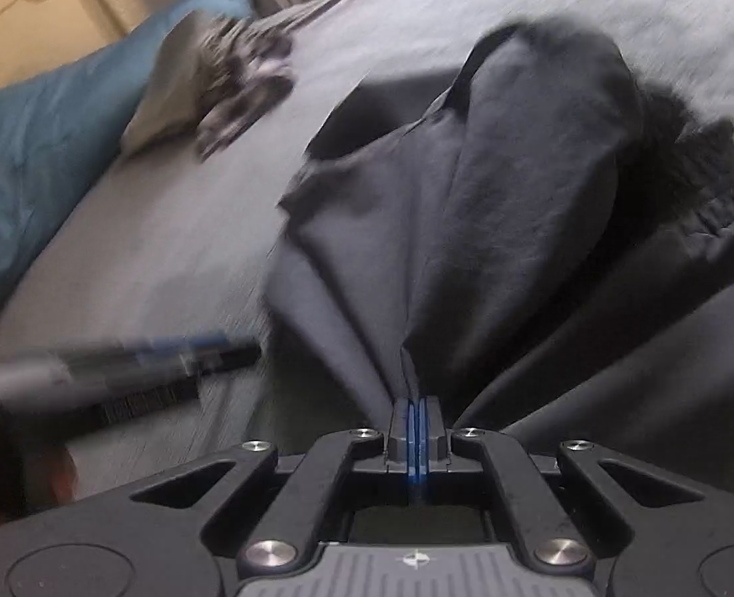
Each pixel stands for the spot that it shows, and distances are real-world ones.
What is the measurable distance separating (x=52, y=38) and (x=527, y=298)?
1407 millimetres

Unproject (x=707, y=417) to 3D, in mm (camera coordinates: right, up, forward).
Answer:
(103, -37, 122)

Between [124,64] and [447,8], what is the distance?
597 millimetres

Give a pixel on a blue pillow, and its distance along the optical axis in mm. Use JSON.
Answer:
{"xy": [22, 154], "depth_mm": 637}

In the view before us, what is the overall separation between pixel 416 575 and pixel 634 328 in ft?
0.370

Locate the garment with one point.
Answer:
(521, 201)

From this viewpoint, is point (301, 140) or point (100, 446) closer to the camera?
point (100, 446)

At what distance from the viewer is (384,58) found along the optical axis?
18.46 inches

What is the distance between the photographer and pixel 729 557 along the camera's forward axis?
1.79 inches

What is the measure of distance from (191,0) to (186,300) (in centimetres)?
88.3

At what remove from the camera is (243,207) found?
39.2 cm

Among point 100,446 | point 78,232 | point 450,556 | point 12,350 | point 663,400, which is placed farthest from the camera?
point 78,232

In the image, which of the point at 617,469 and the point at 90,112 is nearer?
the point at 617,469

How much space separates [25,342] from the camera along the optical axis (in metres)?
0.473

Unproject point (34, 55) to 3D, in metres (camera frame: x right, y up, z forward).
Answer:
(-0.879, 0.610, 0.944)

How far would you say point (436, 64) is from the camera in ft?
1.343

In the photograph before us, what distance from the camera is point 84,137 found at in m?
0.673

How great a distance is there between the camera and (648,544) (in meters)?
0.053

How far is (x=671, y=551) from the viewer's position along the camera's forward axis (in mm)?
50
